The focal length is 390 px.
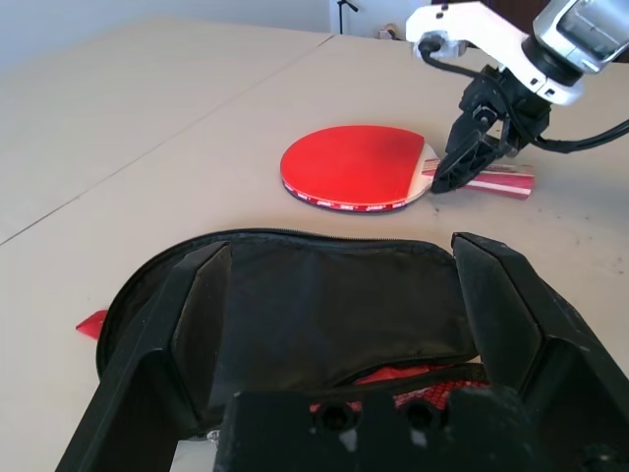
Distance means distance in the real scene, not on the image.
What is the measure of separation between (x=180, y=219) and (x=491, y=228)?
0.286 meters

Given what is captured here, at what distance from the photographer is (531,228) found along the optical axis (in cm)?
33.3

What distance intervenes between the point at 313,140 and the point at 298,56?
0.314 meters

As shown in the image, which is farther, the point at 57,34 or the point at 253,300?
the point at 57,34

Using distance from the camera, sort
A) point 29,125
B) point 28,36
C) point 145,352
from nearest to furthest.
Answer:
point 145,352
point 29,125
point 28,36

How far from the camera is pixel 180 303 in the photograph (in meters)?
0.088

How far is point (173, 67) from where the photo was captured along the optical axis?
68.0cm

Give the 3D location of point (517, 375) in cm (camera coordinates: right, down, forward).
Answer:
(4.2, 2.9, 8.0)

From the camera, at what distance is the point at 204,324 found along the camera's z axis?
0.096 metres

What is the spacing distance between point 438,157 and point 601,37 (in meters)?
0.170

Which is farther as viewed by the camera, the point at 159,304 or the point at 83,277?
the point at 83,277

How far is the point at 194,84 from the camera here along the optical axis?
0.619m

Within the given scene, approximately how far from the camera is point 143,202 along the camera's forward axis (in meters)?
0.396

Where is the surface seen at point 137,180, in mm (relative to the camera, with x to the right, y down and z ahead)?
(-196, -63, 427)

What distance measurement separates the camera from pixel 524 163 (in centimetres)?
40.2

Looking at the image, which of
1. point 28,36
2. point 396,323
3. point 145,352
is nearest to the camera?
point 145,352

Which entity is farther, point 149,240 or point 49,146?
point 49,146

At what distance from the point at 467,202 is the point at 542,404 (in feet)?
1.020

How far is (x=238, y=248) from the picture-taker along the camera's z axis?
1.098 ft

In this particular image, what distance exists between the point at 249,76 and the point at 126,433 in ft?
2.097

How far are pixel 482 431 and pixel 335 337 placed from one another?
0.689 ft

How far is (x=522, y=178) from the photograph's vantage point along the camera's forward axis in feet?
1.148

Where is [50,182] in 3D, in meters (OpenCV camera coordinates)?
(-0.299, -0.063, 0.435)
